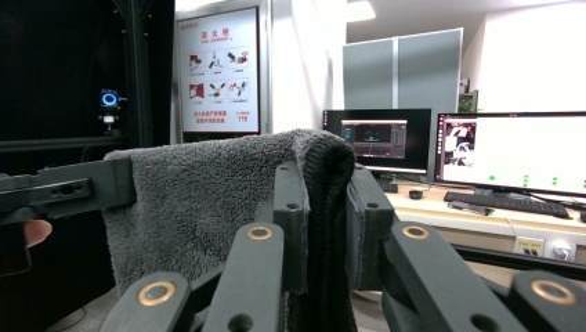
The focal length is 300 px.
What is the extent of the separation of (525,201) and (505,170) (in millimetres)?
172

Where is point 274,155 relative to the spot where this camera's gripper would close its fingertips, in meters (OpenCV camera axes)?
(-0.016, -0.011, 0.014)

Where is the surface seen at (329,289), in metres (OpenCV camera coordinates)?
(0.012, 0.039, 0.093)

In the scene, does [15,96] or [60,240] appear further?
[60,240]

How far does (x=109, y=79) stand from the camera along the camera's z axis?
4.774ft

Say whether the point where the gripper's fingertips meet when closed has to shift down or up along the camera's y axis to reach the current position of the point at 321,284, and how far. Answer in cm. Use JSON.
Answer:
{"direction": "down", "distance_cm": 3.0}

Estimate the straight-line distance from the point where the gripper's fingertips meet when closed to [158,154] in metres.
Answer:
0.089

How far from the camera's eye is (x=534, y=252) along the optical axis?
110.9 cm

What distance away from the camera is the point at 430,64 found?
5.682 ft

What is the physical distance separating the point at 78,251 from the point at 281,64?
4.478ft

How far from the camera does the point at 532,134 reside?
132.5 cm

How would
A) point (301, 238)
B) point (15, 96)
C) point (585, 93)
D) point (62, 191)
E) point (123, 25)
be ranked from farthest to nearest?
1. point (585, 93)
2. point (123, 25)
3. point (15, 96)
4. point (62, 191)
5. point (301, 238)

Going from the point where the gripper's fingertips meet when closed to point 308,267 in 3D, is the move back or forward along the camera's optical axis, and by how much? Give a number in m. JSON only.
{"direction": "back", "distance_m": 0.022}

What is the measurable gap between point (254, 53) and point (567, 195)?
1551 mm

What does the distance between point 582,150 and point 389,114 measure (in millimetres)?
824

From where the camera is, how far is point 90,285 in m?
1.568

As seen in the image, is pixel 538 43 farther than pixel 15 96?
Yes

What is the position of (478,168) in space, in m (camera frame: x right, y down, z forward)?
(0.918, 0.011, 1.471)

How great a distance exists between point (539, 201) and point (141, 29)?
198.9 cm

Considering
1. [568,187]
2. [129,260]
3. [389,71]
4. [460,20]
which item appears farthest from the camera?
[460,20]

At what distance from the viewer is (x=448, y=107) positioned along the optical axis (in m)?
1.714

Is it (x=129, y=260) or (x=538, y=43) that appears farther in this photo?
(x=538, y=43)

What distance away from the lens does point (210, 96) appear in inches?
64.42

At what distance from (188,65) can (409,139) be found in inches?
50.71

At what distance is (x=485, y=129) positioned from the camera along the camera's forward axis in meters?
1.427

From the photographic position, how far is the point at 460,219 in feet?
3.883

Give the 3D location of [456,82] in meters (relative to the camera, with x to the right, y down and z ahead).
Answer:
(0.921, -0.468, 1.674)
